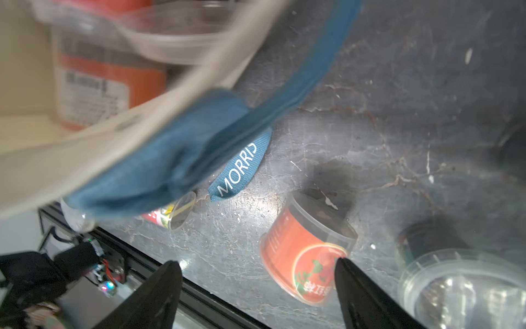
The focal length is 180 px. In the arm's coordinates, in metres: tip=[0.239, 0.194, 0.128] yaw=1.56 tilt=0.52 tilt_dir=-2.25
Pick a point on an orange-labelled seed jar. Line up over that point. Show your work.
Orange-labelled seed jar: pixel (305, 250)
Spot straight below the gripper: (287, 223)
Gap right in the picture ≈ 0.016 m
Gap up in the picture ≈ -0.013 m
Picture right, in the arm's axes = (cos(yaw), sin(yaw)) = (cos(1.56), sin(1.56)) = (0.011, 1.000)
Picture up, in the arm's axes = (-sin(yaw), cos(yaw)) = (-1.000, 0.011)
Move = gap right * picture right + gap up * picture up = 0.016 * (0.011, 1.000) + (-0.013) * (-1.000, 0.011) = (0.013, 0.016) m
Target = tip + move = (0.239, 0.194) + (0.013, 0.016) = (0.252, 0.210) m
Distance to move = sqrt(0.013^2 + 0.016^2) = 0.021 m
Lined up to begin with (within 0.02 m)? 0.021 >= 0.02, so no
